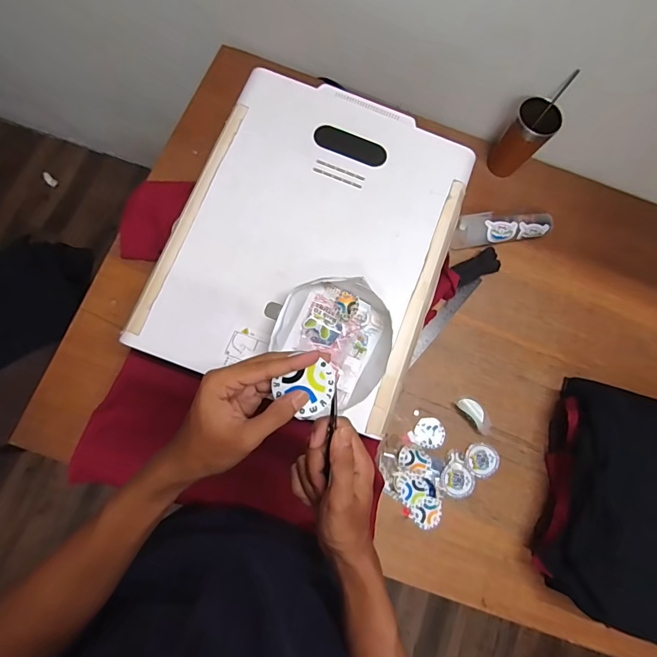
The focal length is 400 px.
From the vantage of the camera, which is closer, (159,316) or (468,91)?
(159,316)

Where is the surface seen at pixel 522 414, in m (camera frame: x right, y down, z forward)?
(0.370, 0.163, 0.766)

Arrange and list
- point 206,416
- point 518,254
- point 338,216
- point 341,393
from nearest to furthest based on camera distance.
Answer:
point 206,416
point 341,393
point 338,216
point 518,254

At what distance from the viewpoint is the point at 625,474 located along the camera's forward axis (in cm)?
62.8

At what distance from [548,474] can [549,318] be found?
11.70 inches

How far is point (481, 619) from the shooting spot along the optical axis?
138.8cm

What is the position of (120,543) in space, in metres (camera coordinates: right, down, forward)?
(-0.177, 0.183, 0.343)

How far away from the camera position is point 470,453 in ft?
2.41

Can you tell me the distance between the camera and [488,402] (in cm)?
76.6

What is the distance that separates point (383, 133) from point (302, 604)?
66.3cm

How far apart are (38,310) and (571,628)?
124.7 cm

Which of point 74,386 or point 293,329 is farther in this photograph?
point 74,386

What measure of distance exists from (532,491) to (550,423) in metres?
0.13

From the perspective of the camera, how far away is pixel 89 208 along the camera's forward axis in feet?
5.33

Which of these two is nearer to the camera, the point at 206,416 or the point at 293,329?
the point at 206,416

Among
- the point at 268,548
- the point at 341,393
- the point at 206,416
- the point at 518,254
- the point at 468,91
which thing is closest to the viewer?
the point at 206,416

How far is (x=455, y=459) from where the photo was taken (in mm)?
733

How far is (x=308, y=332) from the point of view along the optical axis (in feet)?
1.88

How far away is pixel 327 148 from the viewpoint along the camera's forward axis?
0.65 meters

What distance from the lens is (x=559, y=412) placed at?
757mm

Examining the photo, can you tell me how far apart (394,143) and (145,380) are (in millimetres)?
561

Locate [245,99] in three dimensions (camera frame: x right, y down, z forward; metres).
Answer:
(-0.136, -0.377, 0.663)

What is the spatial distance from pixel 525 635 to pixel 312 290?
1537mm
